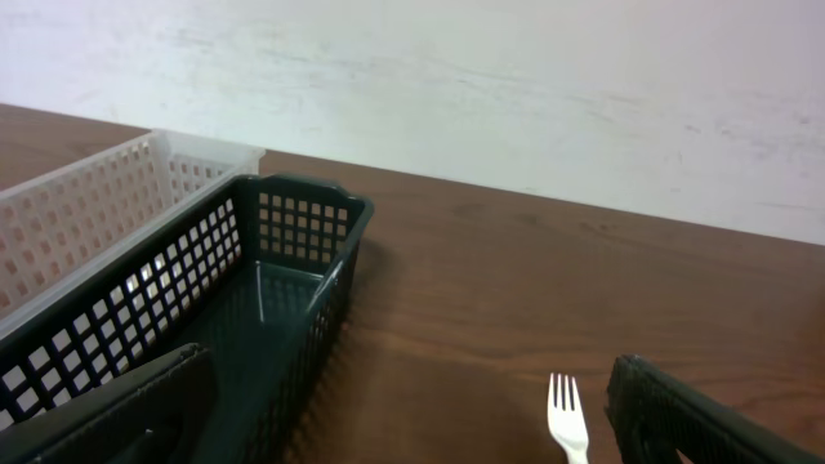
[request] Reply with right or left: which side of the black basket at (233, 282) is the white basket at (72, 213) on in the image?
[reply] left
[request] Which side should the gripper move toward to increase its distance from the fork at (565, 416)?
[reply] left
[request] Image-space vertical direction needed to move the white basket at (72, 213) onto the fork at (565, 416): up or down?
[reply] down
[request] Is advancing the gripper 130 mm enough to take its fingertips past the white basket at (72, 213)?
[reply] no
